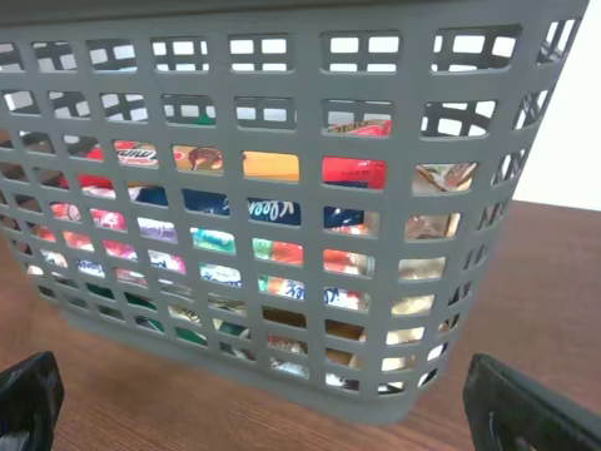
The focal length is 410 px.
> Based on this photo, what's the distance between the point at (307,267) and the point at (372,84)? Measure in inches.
Around 3.7 in
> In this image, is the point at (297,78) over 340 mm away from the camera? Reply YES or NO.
NO
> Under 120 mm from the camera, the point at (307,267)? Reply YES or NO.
NO
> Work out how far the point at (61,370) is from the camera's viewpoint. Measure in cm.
Around 31.1 cm
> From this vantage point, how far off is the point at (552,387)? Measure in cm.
Around 30.5 cm
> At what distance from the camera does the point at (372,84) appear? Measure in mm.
Around 140 mm
